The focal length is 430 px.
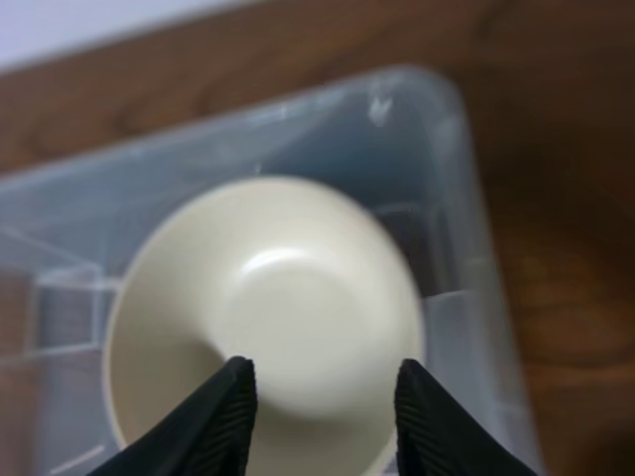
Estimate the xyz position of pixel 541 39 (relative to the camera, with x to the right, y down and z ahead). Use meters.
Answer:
(0.158, -0.140, 0.298)

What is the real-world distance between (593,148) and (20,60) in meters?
0.550

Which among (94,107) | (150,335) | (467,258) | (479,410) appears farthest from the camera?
(94,107)

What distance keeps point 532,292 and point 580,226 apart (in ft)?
0.167

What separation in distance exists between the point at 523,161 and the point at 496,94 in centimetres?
5.4

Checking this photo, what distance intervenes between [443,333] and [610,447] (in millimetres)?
106

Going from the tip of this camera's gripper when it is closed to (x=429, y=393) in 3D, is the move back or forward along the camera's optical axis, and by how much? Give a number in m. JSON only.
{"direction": "back", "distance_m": 0.020}

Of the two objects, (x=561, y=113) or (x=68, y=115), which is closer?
(x=561, y=113)

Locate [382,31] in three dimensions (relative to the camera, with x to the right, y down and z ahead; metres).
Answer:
(0.052, -0.164, 0.337)

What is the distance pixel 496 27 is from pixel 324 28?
13.4 centimetres

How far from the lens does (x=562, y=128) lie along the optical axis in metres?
0.280

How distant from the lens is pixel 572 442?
0.790 ft

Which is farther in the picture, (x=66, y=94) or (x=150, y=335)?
(x=66, y=94)

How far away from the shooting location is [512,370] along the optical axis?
25.8cm

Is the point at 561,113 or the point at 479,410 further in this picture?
the point at 561,113

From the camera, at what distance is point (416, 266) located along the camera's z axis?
289 millimetres

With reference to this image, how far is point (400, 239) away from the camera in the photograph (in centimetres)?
29.7

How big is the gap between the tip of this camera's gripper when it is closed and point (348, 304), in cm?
15.5

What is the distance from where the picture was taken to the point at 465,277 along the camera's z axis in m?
0.278

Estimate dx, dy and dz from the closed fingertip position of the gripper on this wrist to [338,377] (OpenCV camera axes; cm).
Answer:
(1.1, 4.5, 15.1)

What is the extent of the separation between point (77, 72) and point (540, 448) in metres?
0.506

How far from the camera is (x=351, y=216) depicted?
0.705 feet

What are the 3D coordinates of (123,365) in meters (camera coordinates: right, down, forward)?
(-0.103, 0.068, 0.229)

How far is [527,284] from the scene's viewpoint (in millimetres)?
266

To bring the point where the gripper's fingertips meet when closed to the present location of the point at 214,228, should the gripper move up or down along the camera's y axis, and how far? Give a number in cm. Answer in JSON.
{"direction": "up", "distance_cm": 4.0}

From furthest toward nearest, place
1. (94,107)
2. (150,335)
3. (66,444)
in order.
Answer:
(94,107), (66,444), (150,335)

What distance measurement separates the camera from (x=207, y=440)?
6.2 centimetres
